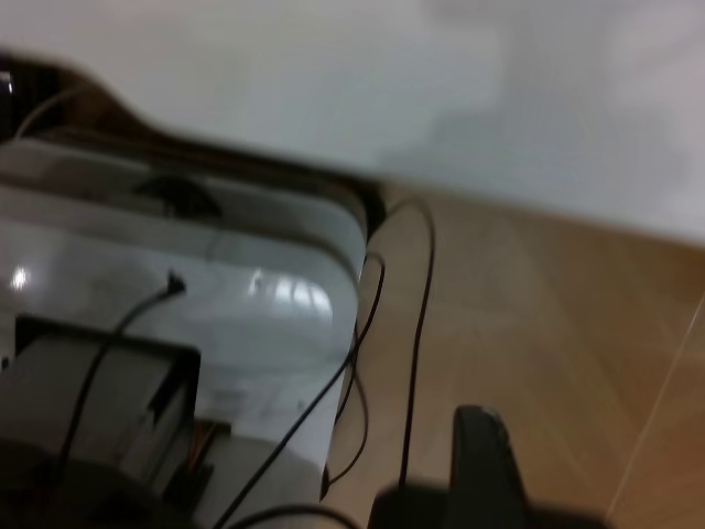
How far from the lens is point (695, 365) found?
819mm

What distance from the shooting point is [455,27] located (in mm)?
337

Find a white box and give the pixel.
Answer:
(221, 276)

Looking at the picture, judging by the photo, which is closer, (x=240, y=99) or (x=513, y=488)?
(x=513, y=488)

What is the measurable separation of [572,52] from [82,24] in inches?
9.84

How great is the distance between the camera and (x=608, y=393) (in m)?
0.839

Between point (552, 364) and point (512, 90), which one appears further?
point (552, 364)

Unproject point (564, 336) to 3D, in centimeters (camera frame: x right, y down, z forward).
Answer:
(26.2, 8.0, 80.9)

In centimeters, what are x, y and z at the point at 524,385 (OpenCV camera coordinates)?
(22.3, 14.3, 84.0)

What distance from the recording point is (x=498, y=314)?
80.0 cm

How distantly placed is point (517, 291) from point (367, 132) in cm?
47.4

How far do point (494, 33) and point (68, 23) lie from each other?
217 millimetres

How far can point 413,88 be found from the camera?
1.150 ft

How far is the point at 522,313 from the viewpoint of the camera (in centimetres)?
79.7

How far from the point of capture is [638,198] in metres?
0.367

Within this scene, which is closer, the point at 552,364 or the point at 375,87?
the point at 375,87

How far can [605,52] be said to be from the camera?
33.8 centimetres

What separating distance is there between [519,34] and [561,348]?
552mm
